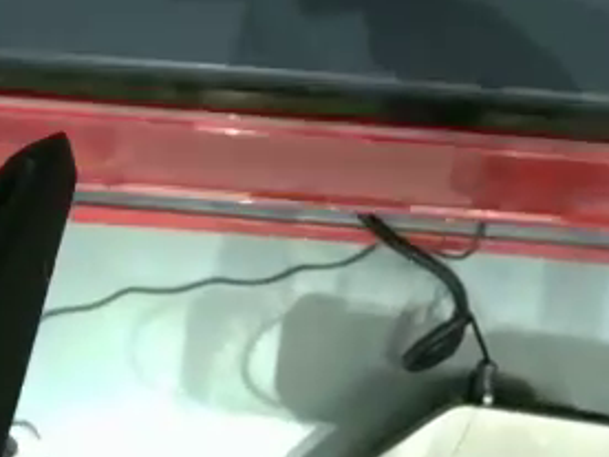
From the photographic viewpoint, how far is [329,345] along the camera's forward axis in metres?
1.086

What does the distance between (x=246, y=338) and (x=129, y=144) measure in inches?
36.80

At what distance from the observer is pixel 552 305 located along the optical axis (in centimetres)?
108.0

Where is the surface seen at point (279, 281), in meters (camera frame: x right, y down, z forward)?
(-0.037, 0.080, 1.080)

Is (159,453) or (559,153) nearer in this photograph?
(559,153)

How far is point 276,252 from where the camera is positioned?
1077 mm

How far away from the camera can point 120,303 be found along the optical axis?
42.99 inches

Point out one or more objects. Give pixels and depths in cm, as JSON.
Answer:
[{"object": "red lip", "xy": [327, 149], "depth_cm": 17.7}]

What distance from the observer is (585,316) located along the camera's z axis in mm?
1081

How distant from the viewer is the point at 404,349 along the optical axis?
1091 millimetres

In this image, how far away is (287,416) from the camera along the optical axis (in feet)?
3.616

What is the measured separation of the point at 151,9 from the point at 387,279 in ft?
3.044

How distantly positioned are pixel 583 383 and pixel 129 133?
41.87 inches

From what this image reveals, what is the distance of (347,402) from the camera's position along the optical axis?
1.097 m

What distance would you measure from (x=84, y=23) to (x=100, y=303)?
978mm

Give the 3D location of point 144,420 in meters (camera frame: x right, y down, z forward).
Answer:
(-0.244, 0.294, 1.108)

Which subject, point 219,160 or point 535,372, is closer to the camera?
point 219,160
